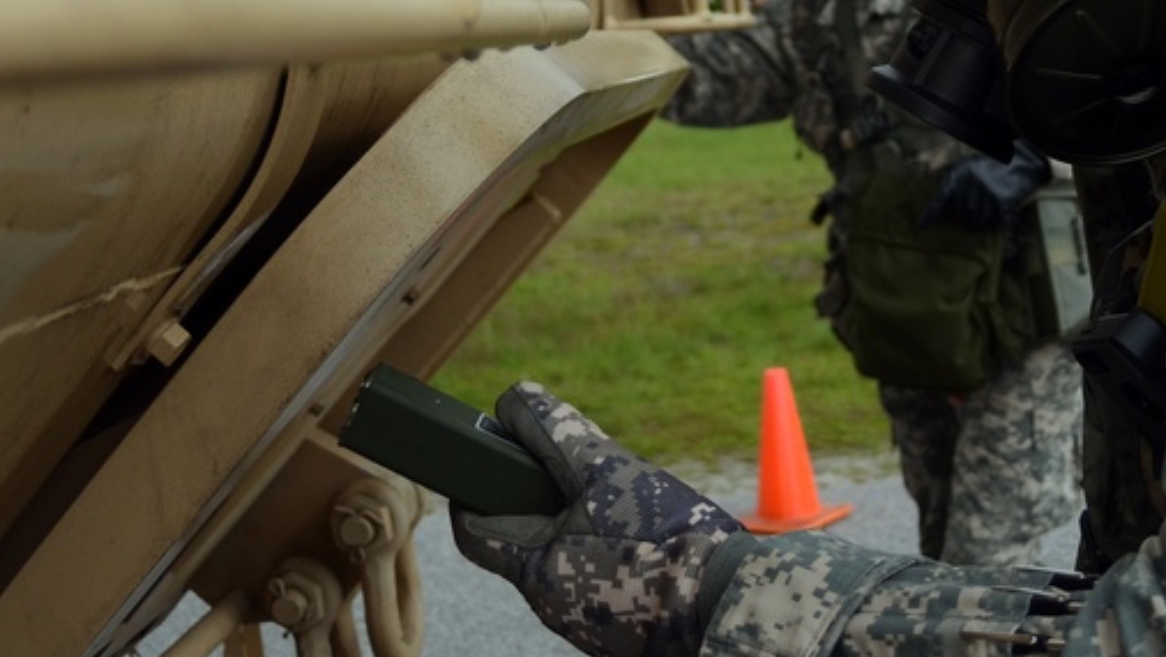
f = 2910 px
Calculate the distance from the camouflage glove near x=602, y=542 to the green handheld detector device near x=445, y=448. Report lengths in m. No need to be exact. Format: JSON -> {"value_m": 0.1}
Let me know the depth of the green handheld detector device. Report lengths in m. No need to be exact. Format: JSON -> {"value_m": 1.4}
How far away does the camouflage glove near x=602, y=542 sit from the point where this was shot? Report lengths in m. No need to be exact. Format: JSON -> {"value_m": 1.4}
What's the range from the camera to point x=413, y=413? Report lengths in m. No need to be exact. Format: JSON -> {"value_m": 1.4}
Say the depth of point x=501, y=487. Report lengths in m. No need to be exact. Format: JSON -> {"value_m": 1.4}
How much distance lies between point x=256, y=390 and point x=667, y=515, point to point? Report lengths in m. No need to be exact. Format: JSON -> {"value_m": 0.2}
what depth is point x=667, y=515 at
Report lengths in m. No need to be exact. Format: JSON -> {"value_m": 1.4}
